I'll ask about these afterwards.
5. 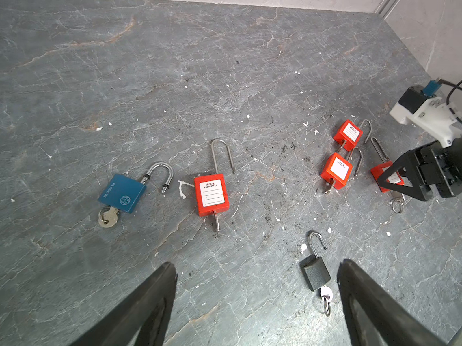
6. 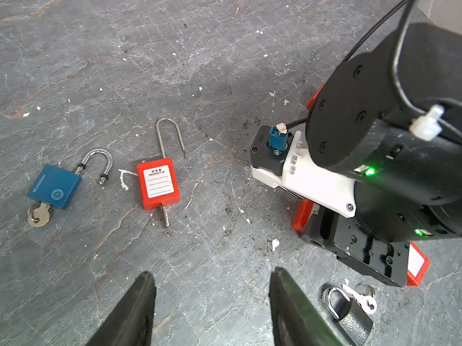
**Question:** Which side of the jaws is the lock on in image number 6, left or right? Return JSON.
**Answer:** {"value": "left"}

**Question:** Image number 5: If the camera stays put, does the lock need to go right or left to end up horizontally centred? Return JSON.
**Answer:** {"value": "left"}

